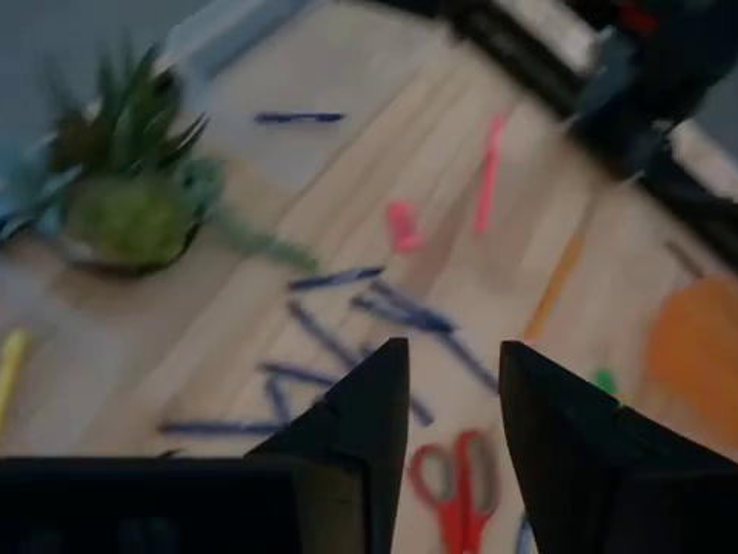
which farther point (x=66, y=422) or point (x=704, y=266):
point (x=704, y=266)
distance camera to point (x=406, y=246) (cm):
47
line length point (x=460, y=125) to point (x=561, y=70) (cm):
19
